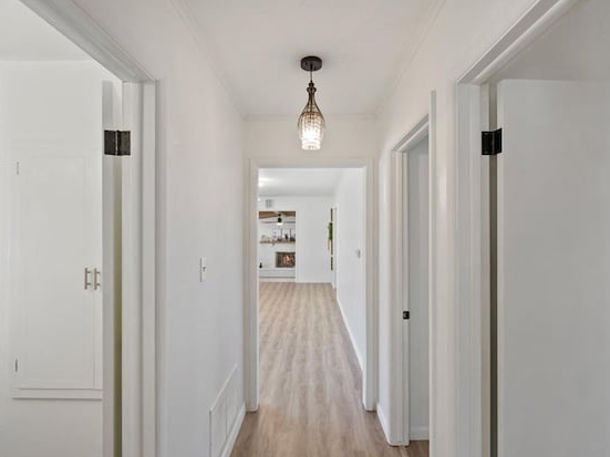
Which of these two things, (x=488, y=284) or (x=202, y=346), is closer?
(x=488, y=284)

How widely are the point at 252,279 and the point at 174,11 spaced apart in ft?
6.55

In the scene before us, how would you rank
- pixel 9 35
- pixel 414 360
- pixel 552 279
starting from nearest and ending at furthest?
pixel 552 279 < pixel 9 35 < pixel 414 360

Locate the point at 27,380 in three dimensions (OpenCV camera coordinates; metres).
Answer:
(-1.48, 0.81, 1.91)

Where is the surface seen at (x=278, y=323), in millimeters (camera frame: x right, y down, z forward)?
(-423, 1513, 5704)

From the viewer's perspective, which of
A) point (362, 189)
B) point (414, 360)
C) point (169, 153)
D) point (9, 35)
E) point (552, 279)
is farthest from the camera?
point (362, 189)

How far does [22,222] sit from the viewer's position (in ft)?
6.13

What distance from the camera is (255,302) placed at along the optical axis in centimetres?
296

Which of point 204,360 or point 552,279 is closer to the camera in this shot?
point 552,279

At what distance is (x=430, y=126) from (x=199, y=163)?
1102mm

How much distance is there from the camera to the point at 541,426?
1.18 metres

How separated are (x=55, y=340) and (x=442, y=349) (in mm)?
1930

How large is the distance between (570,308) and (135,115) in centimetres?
162

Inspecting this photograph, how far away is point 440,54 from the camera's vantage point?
1.48 meters

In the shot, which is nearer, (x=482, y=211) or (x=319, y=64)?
(x=482, y=211)

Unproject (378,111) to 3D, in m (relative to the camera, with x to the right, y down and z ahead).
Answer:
(0.57, -0.92, 2.79)

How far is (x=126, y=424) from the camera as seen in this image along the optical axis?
4.20 feet

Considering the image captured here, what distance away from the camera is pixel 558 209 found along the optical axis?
3.82 ft

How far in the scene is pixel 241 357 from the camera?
9.37 feet

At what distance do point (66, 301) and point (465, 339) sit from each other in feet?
6.32

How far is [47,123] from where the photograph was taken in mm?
1894

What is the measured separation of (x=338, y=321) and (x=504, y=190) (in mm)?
4997

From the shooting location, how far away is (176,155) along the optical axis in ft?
4.79
